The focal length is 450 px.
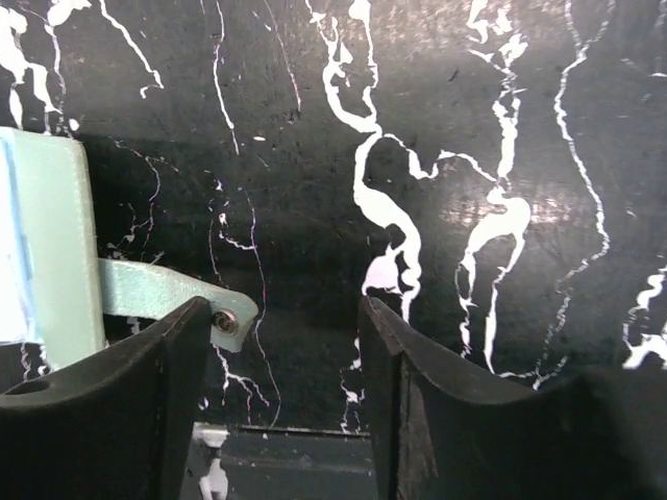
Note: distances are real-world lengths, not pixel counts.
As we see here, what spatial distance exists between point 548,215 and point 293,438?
0.149 meters

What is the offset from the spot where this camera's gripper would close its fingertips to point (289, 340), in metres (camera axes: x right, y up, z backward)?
(-0.003, -0.021, -0.050)

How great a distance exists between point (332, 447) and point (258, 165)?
0.444ft

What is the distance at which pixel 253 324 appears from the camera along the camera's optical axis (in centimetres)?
19.8

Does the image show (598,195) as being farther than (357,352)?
No

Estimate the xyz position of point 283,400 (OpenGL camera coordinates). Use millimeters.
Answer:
(-23, -70, -208)

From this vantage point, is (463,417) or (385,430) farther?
(385,430)

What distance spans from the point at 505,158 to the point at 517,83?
0.025 meters

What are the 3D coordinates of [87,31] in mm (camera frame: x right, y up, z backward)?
(-96, 85, -169)

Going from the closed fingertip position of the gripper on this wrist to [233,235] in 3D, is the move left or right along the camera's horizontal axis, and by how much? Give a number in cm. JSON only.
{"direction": "left", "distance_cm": 2.5}

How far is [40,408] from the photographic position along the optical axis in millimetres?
55

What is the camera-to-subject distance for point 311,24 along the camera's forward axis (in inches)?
6.28

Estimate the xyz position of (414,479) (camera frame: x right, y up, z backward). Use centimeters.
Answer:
(1.4, -4.0, -7.9)

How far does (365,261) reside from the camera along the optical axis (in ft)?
0.602

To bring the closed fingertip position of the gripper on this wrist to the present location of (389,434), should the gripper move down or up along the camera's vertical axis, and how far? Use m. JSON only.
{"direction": "down", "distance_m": 0.022}

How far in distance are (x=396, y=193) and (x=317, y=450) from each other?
12.9 cm

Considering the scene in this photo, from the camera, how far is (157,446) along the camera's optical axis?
9.0 cm

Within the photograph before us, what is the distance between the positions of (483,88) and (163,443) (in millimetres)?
147

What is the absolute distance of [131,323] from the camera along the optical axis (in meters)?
0.203

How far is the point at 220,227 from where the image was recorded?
186mm

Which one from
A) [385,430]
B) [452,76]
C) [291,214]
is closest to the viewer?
[385,430]

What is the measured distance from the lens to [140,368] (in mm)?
84

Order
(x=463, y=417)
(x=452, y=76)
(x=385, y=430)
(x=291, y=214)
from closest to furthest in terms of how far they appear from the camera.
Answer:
(x=463, y=417)
(x=385, y=430)
(x=452, y=76)
(x=291, y=214)

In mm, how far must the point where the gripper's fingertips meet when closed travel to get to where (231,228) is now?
53

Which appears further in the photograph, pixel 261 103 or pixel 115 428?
pixel 261 103

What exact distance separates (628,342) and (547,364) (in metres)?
0.030

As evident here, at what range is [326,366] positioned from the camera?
0.200 m
